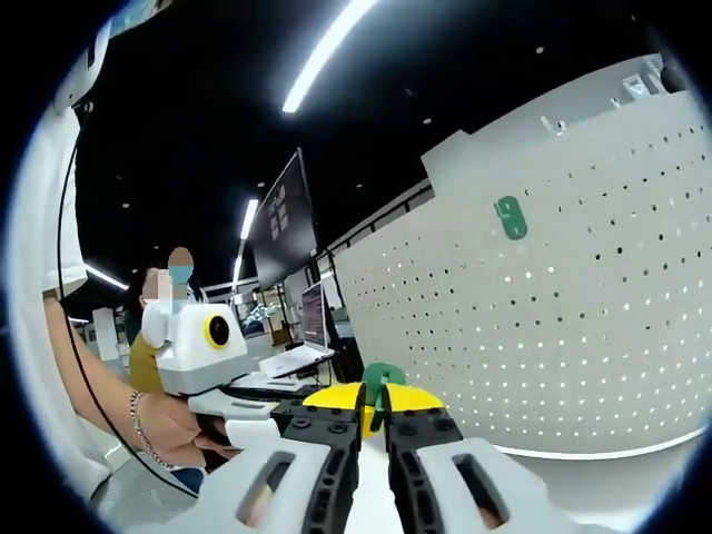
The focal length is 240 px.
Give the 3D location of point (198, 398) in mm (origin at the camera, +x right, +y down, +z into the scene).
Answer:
(-112, 82, 107)

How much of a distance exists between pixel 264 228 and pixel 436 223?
0.841 metres

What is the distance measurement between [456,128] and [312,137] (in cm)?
177.6

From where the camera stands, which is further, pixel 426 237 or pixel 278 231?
pixel 278 231

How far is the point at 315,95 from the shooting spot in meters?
1.661

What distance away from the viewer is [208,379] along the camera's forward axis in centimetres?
12.3

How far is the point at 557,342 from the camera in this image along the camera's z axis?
175mm

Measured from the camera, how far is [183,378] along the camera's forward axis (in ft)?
0.348

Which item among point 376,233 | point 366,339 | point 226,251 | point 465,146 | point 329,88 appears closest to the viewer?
point 376,233

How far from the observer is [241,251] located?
170.54 inches

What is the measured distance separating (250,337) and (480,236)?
4524mm

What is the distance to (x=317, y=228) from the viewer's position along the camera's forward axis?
0.645 m

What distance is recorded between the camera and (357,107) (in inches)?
76.45

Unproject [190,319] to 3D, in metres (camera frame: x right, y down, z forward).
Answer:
(-0.125, 0.032, 0.128)

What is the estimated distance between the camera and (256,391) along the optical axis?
0.470ft

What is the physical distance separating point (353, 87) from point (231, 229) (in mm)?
3004

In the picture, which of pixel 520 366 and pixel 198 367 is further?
pixel 520 366
